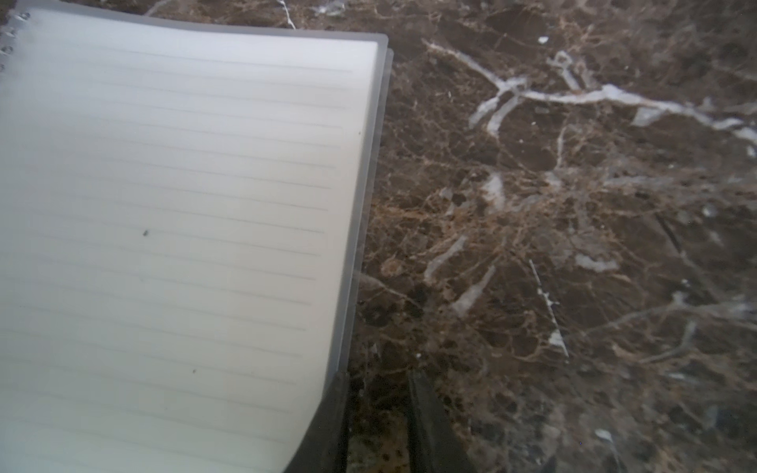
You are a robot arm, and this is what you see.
1. What is the fingertip distance to the lined notebook located at (172, 205)? Use a full sentence.
The lined notebook located at (172, 205) lies roughly 11.1 cm from the fingertips.
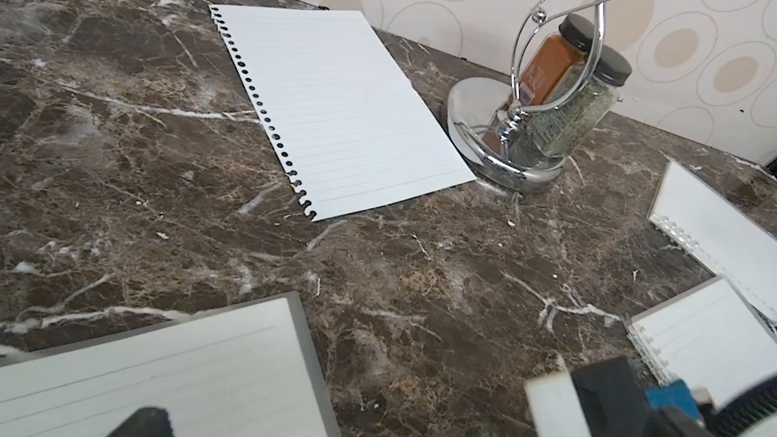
2. What is the fingertip distance to the green-herb jar located at (574, 116)? Use a full sentence.
The green-herb jar located at (574, 116) lies roughly 40.0 cm from the fingertips.
